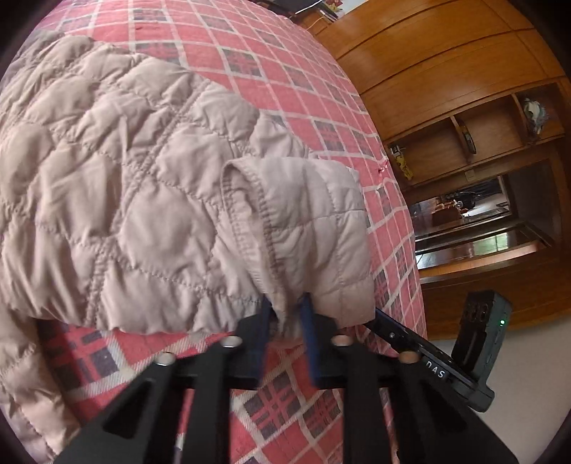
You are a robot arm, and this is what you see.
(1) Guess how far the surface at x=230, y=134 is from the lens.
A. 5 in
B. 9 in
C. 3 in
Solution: A. 5 in
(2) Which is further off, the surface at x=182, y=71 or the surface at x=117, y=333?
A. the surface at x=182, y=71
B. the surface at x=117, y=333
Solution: A. the surface at x=182, y=71
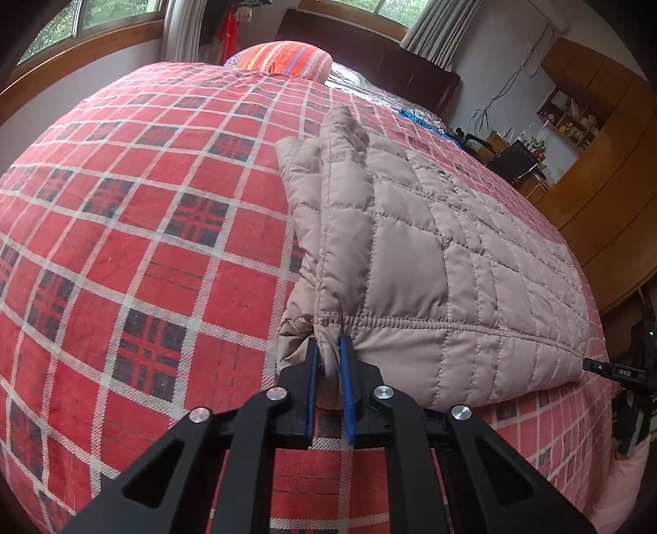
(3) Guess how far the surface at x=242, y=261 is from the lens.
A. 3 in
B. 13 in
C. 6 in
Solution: C. 6 in
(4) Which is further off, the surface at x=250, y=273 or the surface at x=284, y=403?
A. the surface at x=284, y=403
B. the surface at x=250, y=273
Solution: B. the surface at x=250, y=273
